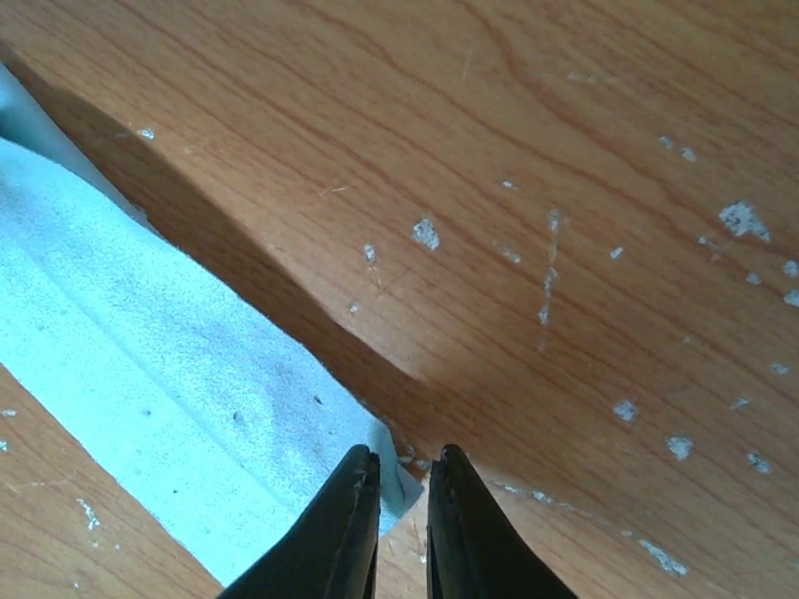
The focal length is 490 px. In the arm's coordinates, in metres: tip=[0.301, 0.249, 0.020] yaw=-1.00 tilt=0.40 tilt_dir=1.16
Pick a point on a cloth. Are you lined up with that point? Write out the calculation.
Cloth: at (215, 418)
Spot straight below the gripper: (418, 439)
Error right in the picture ≈ -0.047 m
Error up in the picture ≈ 0.003 m
Picture right, in the arm's axes = (cos(yaw), sin(yaw)) = (cos(-1.00), sin(-1.00)) = (0.540, -0.841)
Picture up, in the arm's axes = (-sin(yaw), cos(yaw)) = (0.841, 0.540)
Move = error right * picture right + error up * picture up = -0.047 * (0.540, -0.841) + 0.003 * (0.841, 0.540) = (-0.023, 0.041) m
New position = tip + move = (0.301, 0.249) + (-0.023, 0.041) = (0.278, 0.290) m
Distance to move = sqrt((-0.023)^2 + 0.041^2) = 0.047 m
Lined up (within 0.02 m)? 0.047 >= 0.02, so no
